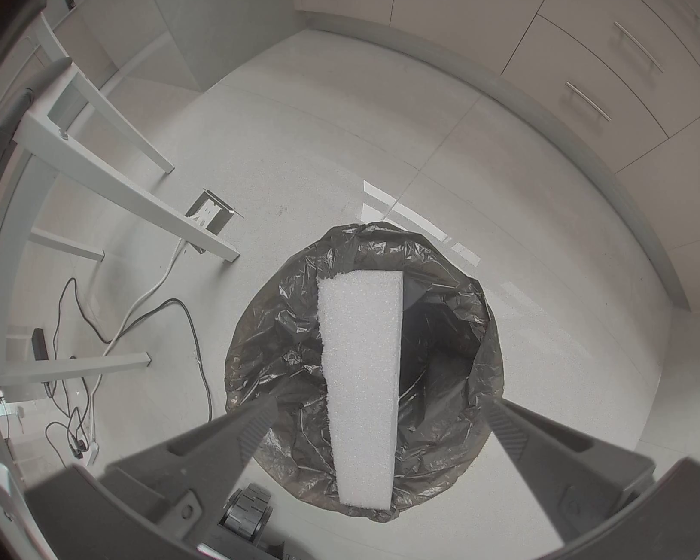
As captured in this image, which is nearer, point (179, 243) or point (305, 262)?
point (305, 262)

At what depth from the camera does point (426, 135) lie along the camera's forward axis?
1.589ft

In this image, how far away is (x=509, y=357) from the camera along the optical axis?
1.250 ft

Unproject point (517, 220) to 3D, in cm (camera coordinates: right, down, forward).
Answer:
(39.7, -14.9, 43.7)

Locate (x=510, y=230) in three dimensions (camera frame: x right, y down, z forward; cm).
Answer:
(36.7, -11.8, 43.2)

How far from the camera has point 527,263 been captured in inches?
16.39

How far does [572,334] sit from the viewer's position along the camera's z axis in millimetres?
379

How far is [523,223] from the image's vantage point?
43.5 cm

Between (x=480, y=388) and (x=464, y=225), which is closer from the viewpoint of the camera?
(x=480, y=388)

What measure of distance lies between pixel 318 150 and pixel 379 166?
149 millimetres

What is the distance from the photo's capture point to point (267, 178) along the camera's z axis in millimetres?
472

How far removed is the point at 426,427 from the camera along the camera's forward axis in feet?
0.55

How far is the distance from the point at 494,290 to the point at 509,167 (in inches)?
13.65

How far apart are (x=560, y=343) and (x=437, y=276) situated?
50.0cm

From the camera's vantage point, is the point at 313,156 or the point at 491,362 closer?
the point at 491,362

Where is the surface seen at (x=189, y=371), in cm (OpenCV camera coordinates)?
(-34.1, 18.6, 39.5)

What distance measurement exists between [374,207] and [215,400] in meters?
0.51

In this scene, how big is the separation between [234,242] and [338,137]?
340 millimetres

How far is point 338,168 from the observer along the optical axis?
47.0cm

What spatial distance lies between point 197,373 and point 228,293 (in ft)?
0.59

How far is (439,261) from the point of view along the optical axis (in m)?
0.17
